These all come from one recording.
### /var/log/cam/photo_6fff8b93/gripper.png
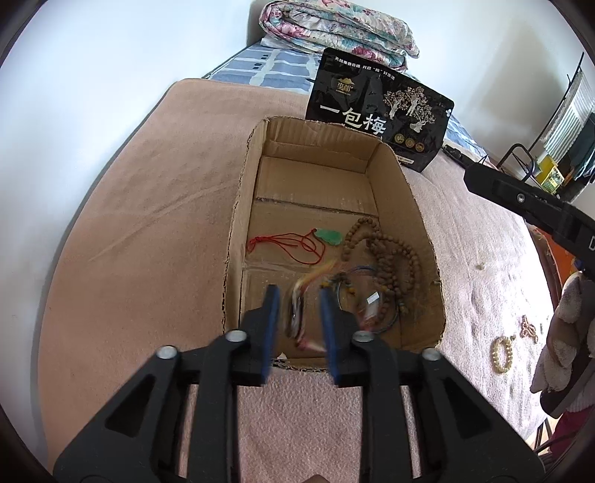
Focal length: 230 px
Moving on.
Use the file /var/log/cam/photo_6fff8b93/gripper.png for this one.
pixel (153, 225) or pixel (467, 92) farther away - pixel (467, 92)
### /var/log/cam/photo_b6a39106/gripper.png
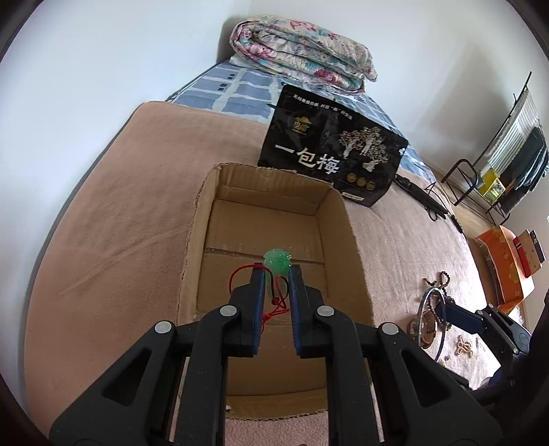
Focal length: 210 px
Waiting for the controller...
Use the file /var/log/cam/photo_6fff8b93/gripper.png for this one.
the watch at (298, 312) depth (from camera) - 19.3 cm
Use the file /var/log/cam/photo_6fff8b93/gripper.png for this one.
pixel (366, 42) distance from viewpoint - 73.5 cm
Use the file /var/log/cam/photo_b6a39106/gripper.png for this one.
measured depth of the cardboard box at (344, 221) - 25.5 cm
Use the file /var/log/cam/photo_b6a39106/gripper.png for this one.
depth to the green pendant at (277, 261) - 12.0 cm
